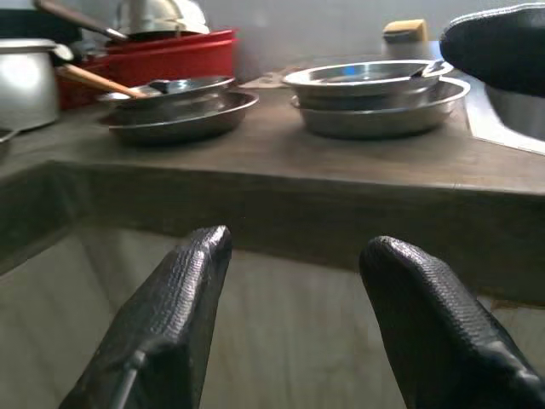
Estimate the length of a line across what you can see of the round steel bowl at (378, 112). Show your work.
Real span ≈ 13.6 cm
Edge pixels: (305, 122), (457, 102)
Span in the image = √((457 - 305)² + (122 - 102)²) = 153 px
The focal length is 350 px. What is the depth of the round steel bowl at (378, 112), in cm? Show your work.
Distance from the camera = focal length × real span / span in the image = 350 × 13.6 / 153 = 31.1 cm
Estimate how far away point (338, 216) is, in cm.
24.7
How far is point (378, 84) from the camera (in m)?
0.27
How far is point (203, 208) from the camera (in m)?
0.30
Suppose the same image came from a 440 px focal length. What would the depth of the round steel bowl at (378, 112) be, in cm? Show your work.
Distance from the camera = focal length × real span / span in the image = 440 × 13.6 / 153 = 39.1 cm
